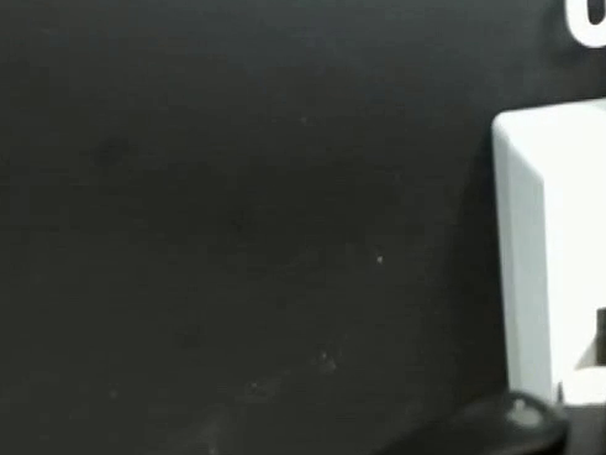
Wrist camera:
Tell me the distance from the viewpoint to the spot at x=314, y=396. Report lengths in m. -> 0.206 m
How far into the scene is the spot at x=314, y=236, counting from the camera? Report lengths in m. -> 0.191 m
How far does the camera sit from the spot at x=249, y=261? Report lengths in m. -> 0.193 m
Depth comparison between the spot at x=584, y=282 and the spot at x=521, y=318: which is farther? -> the spot at x=521, y=318
